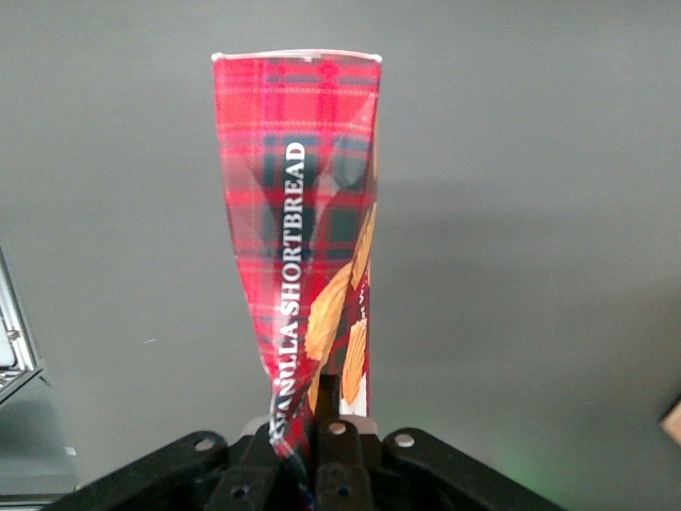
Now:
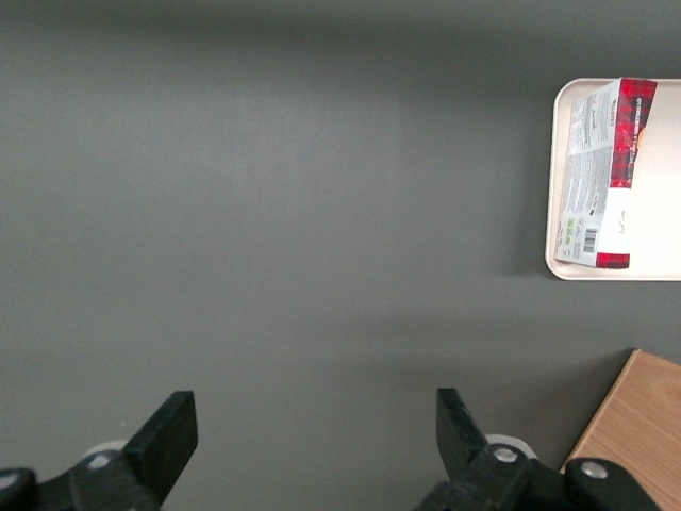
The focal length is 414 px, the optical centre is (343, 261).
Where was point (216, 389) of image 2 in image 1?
[383, 295]
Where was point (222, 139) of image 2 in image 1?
[390, 21]
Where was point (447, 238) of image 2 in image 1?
[638, 121]
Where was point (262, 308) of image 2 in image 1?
[431, 211]
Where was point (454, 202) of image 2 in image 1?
[653, 77]
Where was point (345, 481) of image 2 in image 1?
[506, 373]
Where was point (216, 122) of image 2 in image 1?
[382, 0]
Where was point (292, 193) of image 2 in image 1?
[467, 80]
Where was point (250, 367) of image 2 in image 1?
[417, 272]
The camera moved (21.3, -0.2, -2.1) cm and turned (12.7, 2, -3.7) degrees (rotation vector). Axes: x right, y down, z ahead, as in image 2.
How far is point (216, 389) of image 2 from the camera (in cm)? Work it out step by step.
Match in image 1: (383, 295)
Lens distortion: small
With the camera's turn undone = (383, 295) rotated by (-12.7, -2, 3.7) degrees = (364, 393)
Shift in x = 364 − 216 = 148 px
Pixels from centre = 364 − 343 = 21 px
Depth = (focal length × move right − pixels from centre × move ahead) / shift = (414 × 21.3 − 21 × (-2.1)) / 148 = (8818.2 − (-44.1)) / 148 = 8862.3 / 148 = 59.9 cm
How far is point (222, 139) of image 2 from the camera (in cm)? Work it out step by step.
Match in image 1: (390, 21)
Lens distortion: small
With the camera's turn undone = (390, 21) rotated by (-12.7, -2, 3.7) degrees = (383, 134)
Shift in x = 383 − 222 = 161 px
Pixels from centre = 383 − 343 = 40 px
Depth = (focal length × move right − pixels from centre × move ahead) / shift = (414 × 21.3 − 40 × (-2.1)) / 161 = (8818.2 − (-84)) / 161 = 8902.2 / 161 = 55.3 cm
